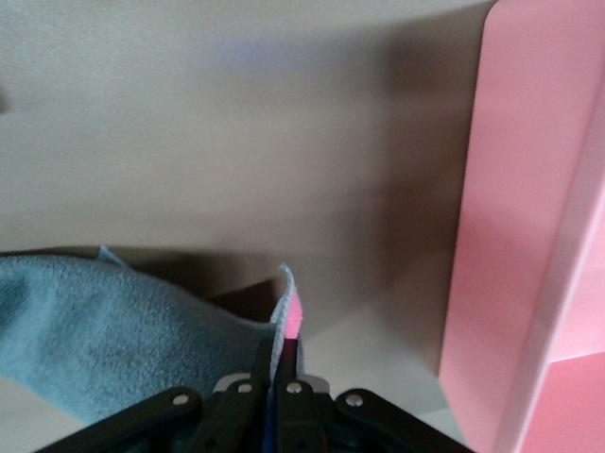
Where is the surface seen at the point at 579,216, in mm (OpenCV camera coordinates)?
(111, -5, 146)

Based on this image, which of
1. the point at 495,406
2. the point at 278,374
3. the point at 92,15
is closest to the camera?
the point at 278,374

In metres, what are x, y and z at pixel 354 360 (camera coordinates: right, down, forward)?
(0.041, 0.109, 0.302)

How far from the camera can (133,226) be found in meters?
0.217

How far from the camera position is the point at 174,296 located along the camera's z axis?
19.8cm

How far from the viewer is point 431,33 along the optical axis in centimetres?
19.4

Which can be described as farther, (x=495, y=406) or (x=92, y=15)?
(x=495, y=406)

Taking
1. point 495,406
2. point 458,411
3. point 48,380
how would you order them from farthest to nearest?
point 458,411, point 495,406, point 48,380

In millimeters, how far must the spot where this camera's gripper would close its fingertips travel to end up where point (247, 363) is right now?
15

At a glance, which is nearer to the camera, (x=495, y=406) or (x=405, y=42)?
(x=405, y=42)

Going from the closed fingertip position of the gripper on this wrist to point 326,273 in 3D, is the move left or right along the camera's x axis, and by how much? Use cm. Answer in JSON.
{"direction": "right", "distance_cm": 2.6}

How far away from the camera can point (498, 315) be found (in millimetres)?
215

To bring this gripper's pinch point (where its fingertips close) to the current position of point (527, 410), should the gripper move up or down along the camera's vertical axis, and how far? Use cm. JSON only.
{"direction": "down", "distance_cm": 4.0}

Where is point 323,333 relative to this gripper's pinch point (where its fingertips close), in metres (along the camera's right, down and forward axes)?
(0.025, 0.022, 0.119)

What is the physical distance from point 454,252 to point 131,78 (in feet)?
0.762

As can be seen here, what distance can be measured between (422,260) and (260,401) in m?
0.184

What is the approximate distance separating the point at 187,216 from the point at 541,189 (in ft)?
0.613

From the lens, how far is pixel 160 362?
17.1 centimetres

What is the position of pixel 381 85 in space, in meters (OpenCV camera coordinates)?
(0.043, -0.079, 0.203)

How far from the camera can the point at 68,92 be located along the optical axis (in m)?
0.179

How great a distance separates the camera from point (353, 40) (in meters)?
0.189

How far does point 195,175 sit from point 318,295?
12.1 centimetres

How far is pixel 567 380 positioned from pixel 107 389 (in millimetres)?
371

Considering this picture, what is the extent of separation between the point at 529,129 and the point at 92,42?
210 millimetres

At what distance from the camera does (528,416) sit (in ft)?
0.655

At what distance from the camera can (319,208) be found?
0.232 metres

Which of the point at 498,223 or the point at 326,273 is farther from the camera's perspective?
the point at 326,273
